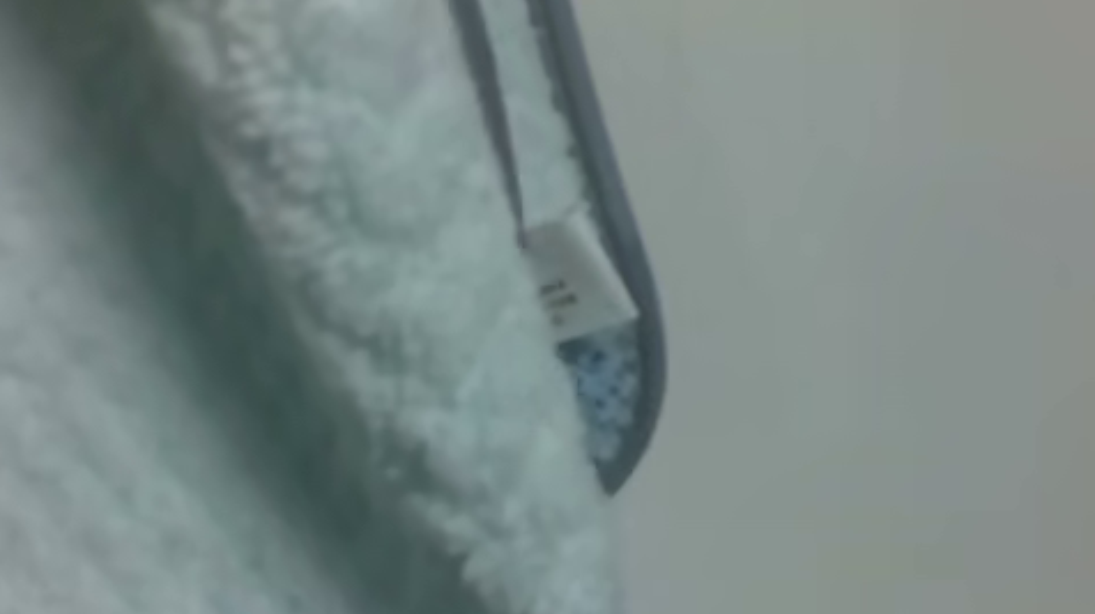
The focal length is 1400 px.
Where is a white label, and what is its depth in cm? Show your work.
Position in the image: (585, 297)
Edge pixels: (560, 218), (597, 330)
Span in the image = √((597 - 560)² + (330 - 218)²) = 118 px
True span ≈ 2.0 cm
Depth = focal length × true span / span in the image = 1400 × 2.0 / 118 = 23.7 cm
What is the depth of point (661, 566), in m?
0.256
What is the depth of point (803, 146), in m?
0.252
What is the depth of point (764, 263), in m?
0.253
